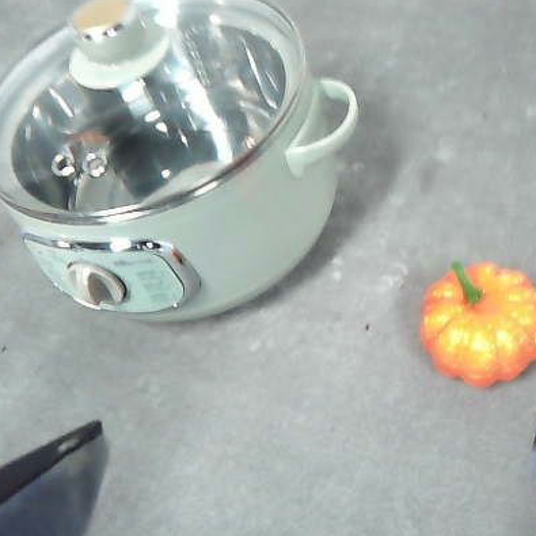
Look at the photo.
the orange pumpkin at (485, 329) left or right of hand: Right.
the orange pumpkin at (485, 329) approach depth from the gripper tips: 24 cm.
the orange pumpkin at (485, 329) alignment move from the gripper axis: 10 cm right / 7 cm down.
